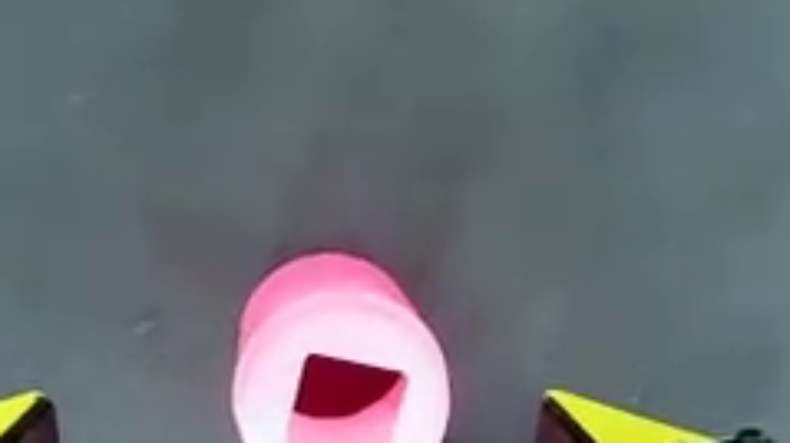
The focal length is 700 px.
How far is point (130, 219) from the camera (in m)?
0.154
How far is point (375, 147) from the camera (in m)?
0.157
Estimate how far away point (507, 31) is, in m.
0.159
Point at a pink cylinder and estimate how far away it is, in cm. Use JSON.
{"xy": [345, 375], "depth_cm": 10.7}
